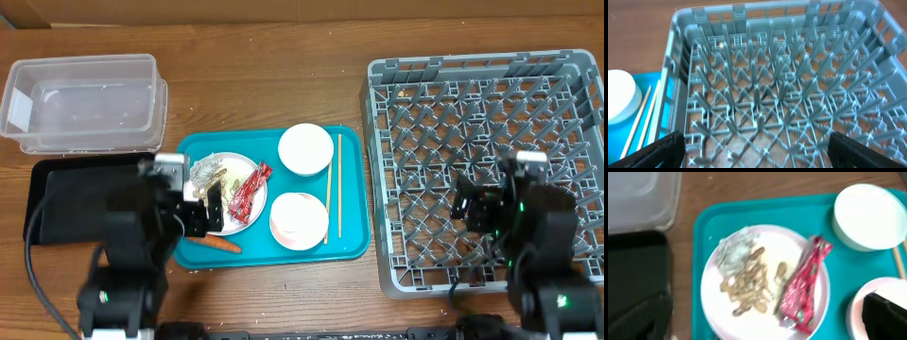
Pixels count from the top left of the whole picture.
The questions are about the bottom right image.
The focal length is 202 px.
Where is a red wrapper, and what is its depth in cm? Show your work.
Position in the image: (803, 284)
Endpoints: (794, 322), (813, 236)
Size in pixels = √((813 - 794)² + (322 - 236)²) = 88 px
True size ≈ 12.6 cm
Depth = focal length · true size / size in pixels = 202 · 12.6 / 88 = 28.9 cm
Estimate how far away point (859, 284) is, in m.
0.319
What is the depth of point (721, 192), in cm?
38.3
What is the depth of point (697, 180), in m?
0.392
